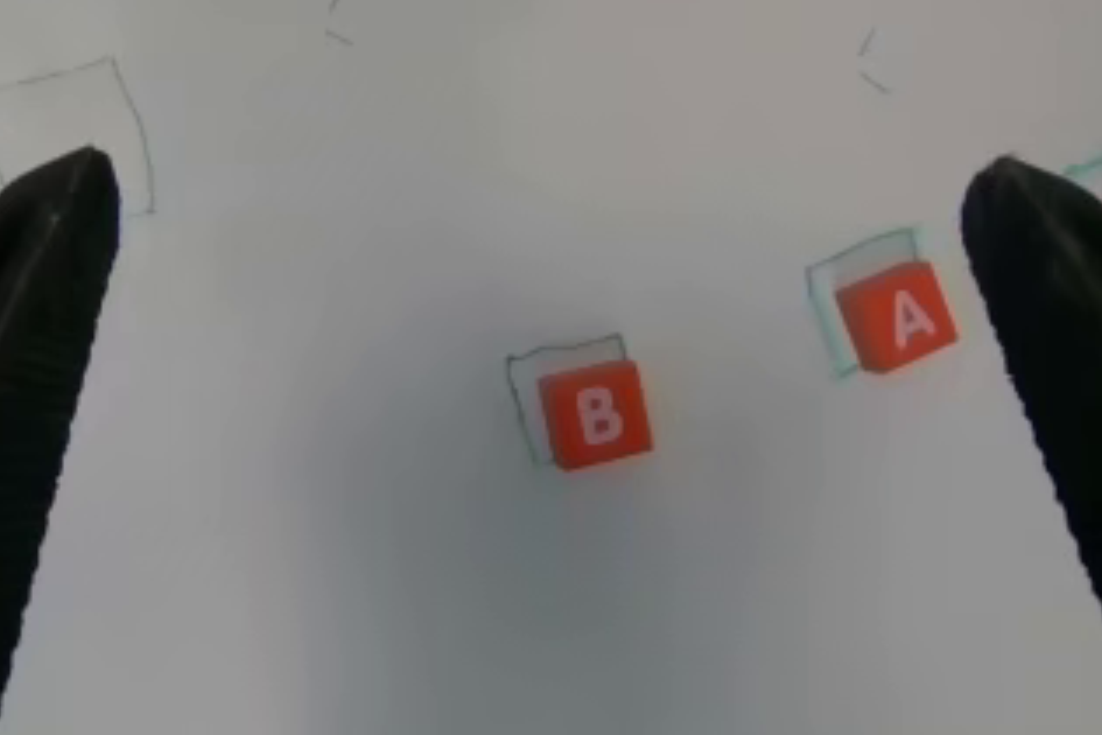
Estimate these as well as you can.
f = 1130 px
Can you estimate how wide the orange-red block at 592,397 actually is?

33mm

